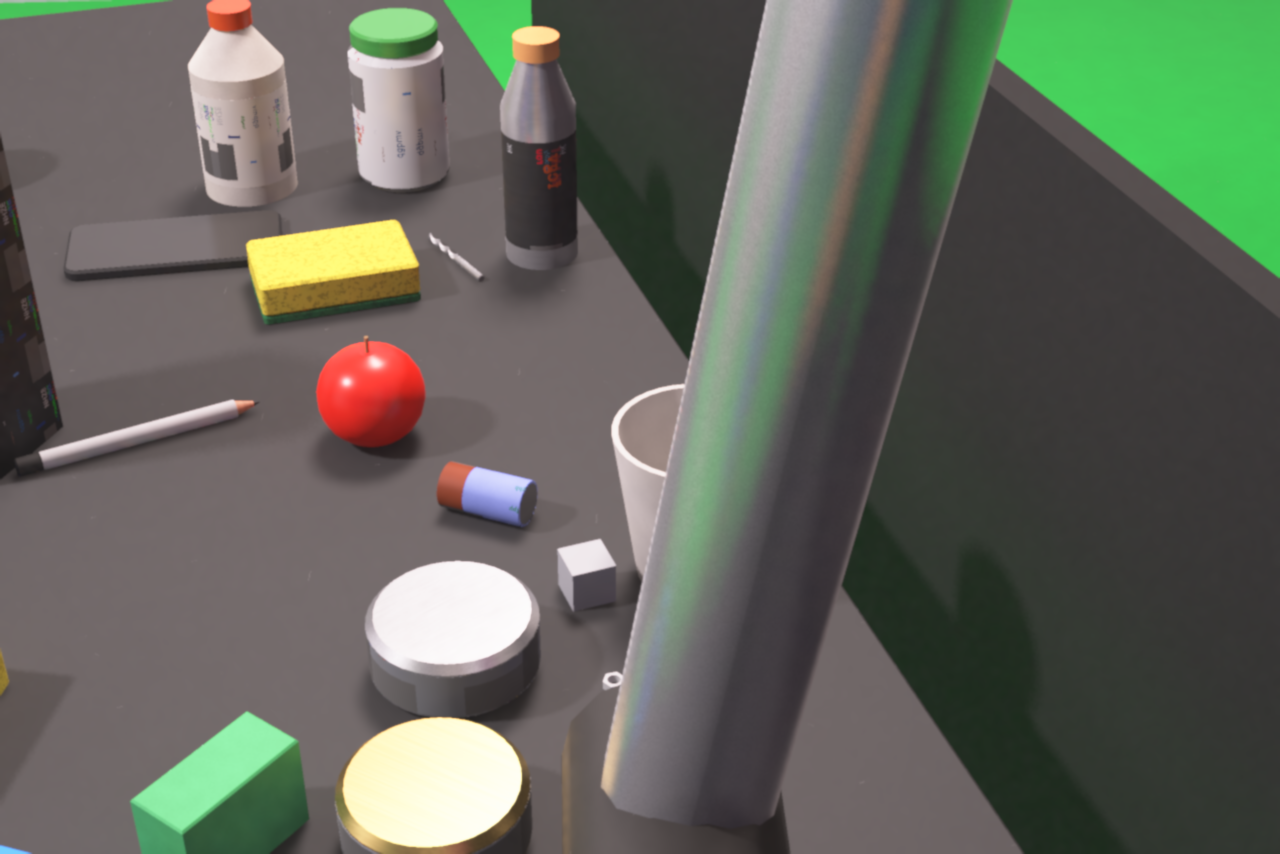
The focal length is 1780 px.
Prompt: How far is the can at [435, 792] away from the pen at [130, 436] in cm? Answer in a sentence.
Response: In the real scene, the can at [435, 792] and the pen at [130, 436] are separated by 37.3 cm, point to point.

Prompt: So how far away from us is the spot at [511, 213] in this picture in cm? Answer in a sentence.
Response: The distance from the camera to the spot at [511, 213] is 120.6 cm.

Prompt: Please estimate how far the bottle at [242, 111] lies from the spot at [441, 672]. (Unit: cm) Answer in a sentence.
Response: As the crow flies, the bottle at [242, 111] to the spot at [441, 672] is 57.1 cm.

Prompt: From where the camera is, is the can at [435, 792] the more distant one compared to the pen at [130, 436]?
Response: no

